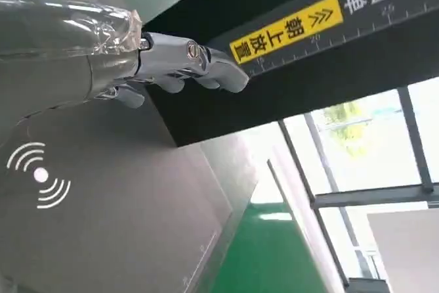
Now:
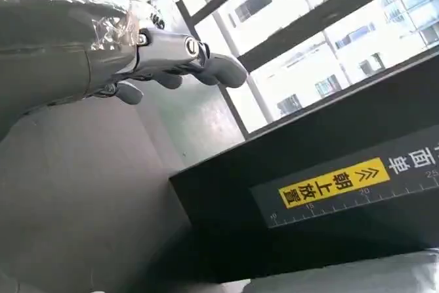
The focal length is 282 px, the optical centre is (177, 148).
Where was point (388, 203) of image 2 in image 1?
[337, 50]
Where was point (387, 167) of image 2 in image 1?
[342, 6]
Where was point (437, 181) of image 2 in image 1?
[390, 18]
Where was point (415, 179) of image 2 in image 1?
[368, 18]
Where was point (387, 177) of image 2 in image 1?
[340, 19]
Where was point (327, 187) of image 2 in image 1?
[278, 37]
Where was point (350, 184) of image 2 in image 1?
[301, 32]
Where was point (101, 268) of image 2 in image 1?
[39, 122]
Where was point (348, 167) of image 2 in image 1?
[302, 9]
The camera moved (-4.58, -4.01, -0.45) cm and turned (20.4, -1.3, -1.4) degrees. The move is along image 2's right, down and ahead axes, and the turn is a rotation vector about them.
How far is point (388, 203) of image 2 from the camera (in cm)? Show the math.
Match in image 1: (337, 50)
Lens distortion: small
With the camera's turn undone = (337, 50) rotated by (-20.4, 1.3, 1.4) degrees = (338, 157)
Parallax in x = 338 - 388 = -50 px
Pixels from centre = 338 - 177 = 161 px
Depth = (focal length × move right - pixels from centre × move ahead) / parallax = (282 × (-4.58) - 161 × (-0.45)) / (-50) = (-1291.56 - (-72.45)) / (-50) = -1219.11 / (-50) = 24.4 cm
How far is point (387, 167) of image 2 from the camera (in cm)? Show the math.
Match in image 1: (342, 6)
Lens distortion: small
With the camera's turn undone = (342, 6) rotated by (-20.4, 1.3, 1.4) degrees = (336, 119)
Parallax in x = 336 - 387 = -51 px
Pixels from centre = 336 - 177 = 159 px
Depth = (focal length × move right - pixels from centre × move ahead) / parallax = (282 × (-4.58) - 159 × (-0.45)) / (-51) = (-1291.56 - (-71.55)) / (-51) = -1220.01 / (-51) = 23.9 cm
